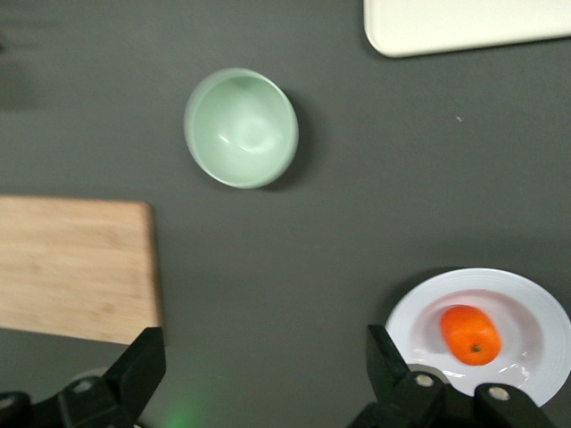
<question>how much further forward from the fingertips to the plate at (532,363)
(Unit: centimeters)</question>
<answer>25.8</answer>
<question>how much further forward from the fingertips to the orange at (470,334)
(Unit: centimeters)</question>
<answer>23.3</answer>
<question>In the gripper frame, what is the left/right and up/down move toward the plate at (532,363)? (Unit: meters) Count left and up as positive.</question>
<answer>(-0.318, -0.145)</answer>
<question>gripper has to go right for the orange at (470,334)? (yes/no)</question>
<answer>yes</answer>
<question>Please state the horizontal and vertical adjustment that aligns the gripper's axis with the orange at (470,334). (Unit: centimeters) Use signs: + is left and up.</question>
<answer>(-22.5, -9.7)</answer>
